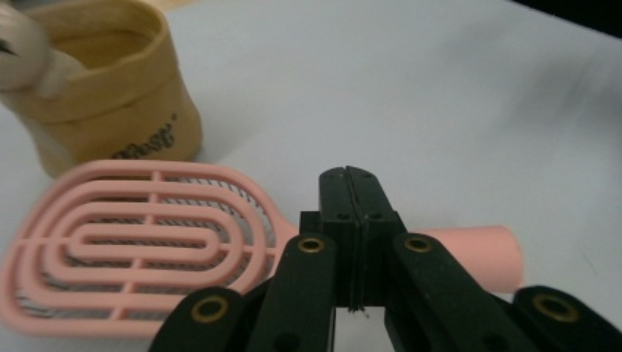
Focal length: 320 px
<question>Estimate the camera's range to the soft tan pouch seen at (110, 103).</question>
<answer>The scene depth at the soft tan pouch seen at (110, 103) is 13.5 cm.</answer>
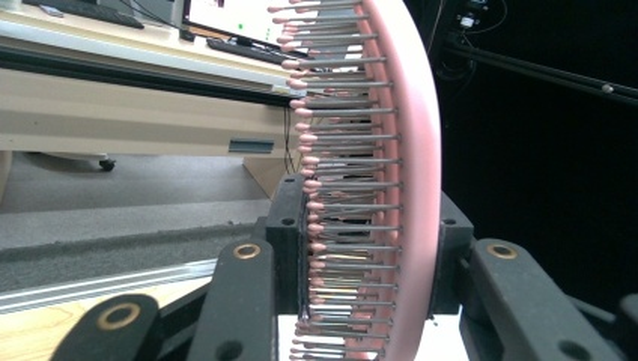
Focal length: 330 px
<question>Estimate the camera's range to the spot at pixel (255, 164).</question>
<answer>The scene depth at the spot at pixel (255, 164) is 199.8 cm.</answer>
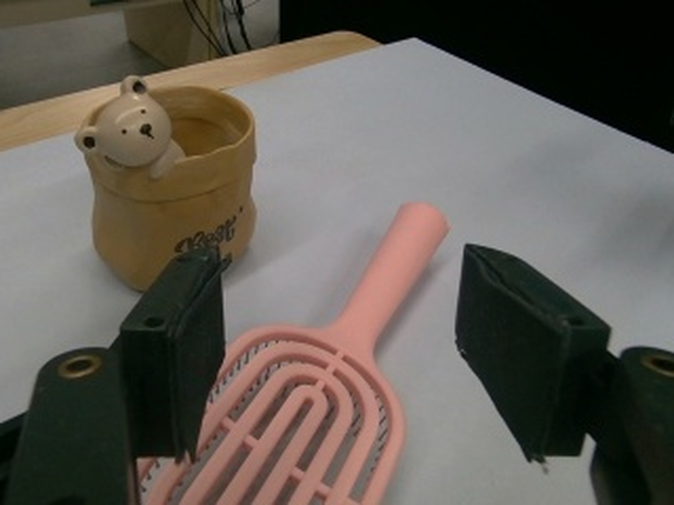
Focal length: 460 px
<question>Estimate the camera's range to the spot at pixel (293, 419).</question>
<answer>The scene depth at the spot at pixel (293, 419) is 16.3 cm.</answer>
